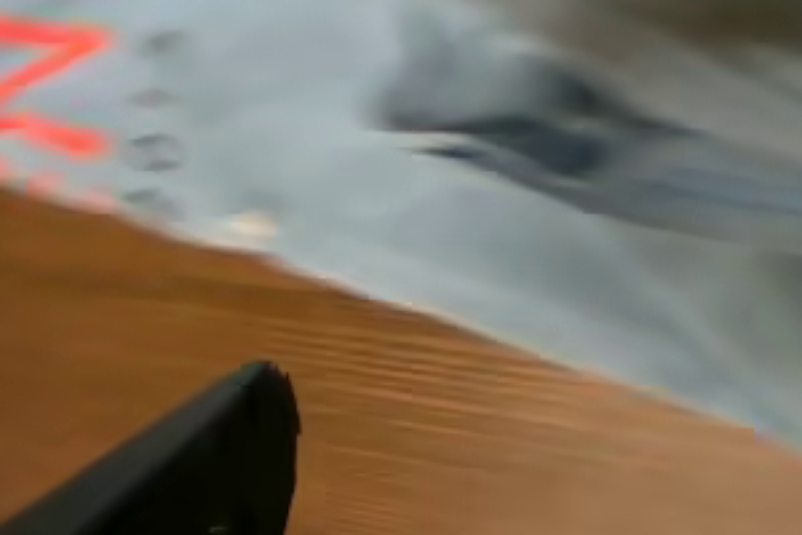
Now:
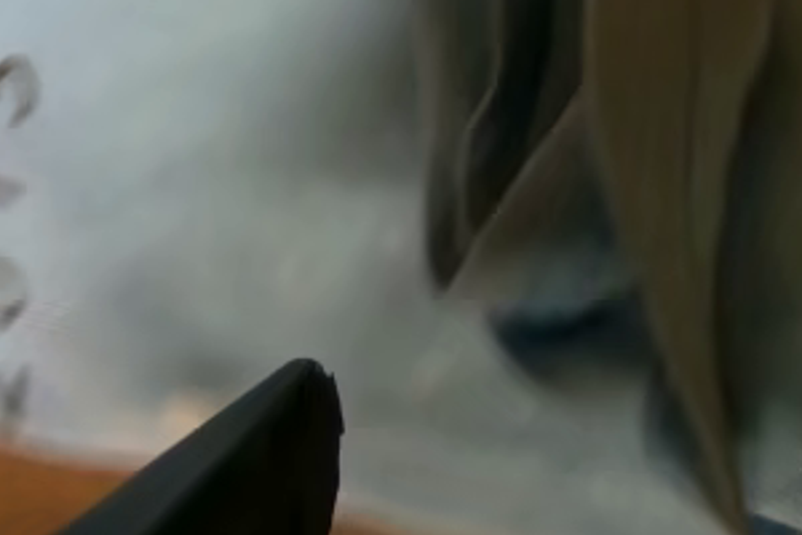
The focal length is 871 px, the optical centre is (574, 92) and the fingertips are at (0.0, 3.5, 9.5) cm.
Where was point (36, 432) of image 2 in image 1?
[179, 231]
